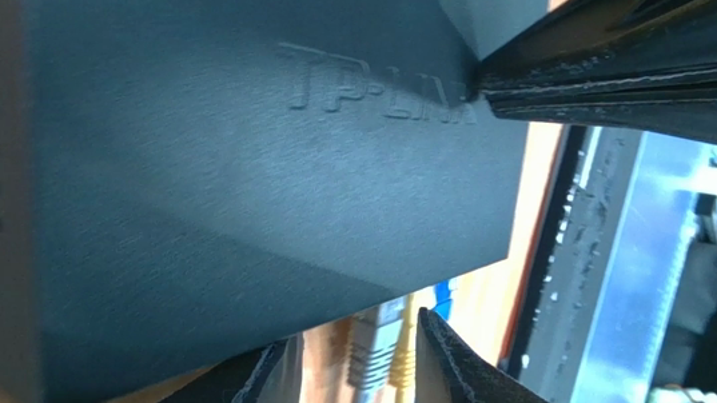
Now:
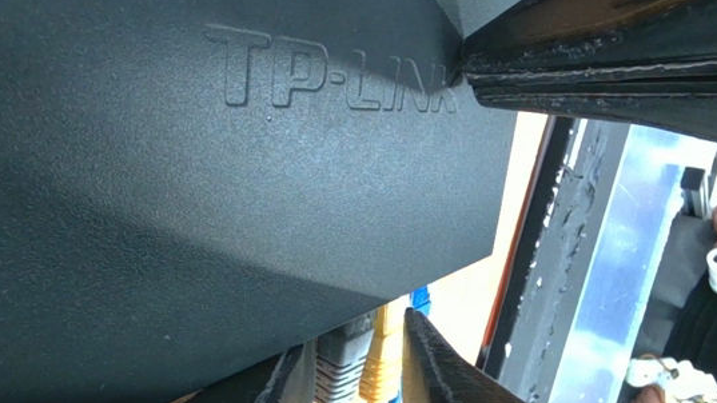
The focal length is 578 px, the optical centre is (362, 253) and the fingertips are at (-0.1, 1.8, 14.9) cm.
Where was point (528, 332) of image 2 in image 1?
[544, 345]
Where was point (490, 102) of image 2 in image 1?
[504, 114]
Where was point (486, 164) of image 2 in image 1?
[501, 172]
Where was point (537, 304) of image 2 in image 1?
[552, 319]
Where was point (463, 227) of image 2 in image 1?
[481, 228]
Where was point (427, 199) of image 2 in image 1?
[450, 200]
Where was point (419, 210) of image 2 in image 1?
[443, 209]
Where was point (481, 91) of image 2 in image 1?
[496, 105]
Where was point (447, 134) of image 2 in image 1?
[467, 143]
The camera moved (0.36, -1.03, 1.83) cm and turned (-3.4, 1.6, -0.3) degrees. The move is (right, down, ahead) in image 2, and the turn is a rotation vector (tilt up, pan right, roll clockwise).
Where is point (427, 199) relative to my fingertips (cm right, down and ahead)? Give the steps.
Match in image 1: (450, 200)
Lens distortion: small
With the camera's turn undone = (450, 200) rotated by (3.4, -1.6, 0.3) degrees = (434, 166)
Parallax in y = 166 - 199 = -33 px
Pixels from centre = 166 - 253 = -87 px
Depth = (focal length * move down - pixels from centre * move ahead) / parallax = (578 * (-1.03) - (-87) * 1.83) / (-33) = (-595.34 - (-159.21)) / (-33) = -436.13 / (-33) = 13.2 cm
Right of the camera = (x - centre x) * depth / focal length = (427 - 362) * 13.2 / 578 = 1.5 cm
Down from the camera = (y - centre y) * depth / focal length = (199 - 253) * 13.2 / 578 = -1.2 cm
From the fingertips = (right, down, depth) - fingertips = (1.5, -1.2, 13.2) - (-0.1, 1.8, 14.9) = (1.6, -3.0, -1.7) cm
Is that point where the fingertips would close? no
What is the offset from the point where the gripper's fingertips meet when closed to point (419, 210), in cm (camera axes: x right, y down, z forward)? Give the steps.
Match in image 1: (443, 209)
Lens distortion: small
With the camera's turn undone = (443, 209) rotated by (3.4, -1.6, 0.3) degrees = (427, 175)
Parallax in y = 175 - 210 = -35 px
Pixels from centre = 175 - 253 = -78 px
Depth = (focal length * move down - pixels from centre * move ahead) / parallax = (578 * (-1.03) - (-78) * 1.83) / (-35) = (-595.34 - (-142.74)) / (-35) = -452.6 / (-35) = 12.9 cm
Right of the camera = (x - centre x) * depth / focal length = (419 - 362) * 12.9 / 578 = 1.3 cm
Down from the camera = (y - centre y) * depth / focal length = (210 - 253) * 12.9 / 578 = -1.0 cm
From the fingertips = (right, down, depth) - fingertips = (1.3, -1.0, 12.9) - (-0.1, 1.8, 14.9) = (1.4, -2.8, -2.0) cm
Is that point where the fingertips would close? no
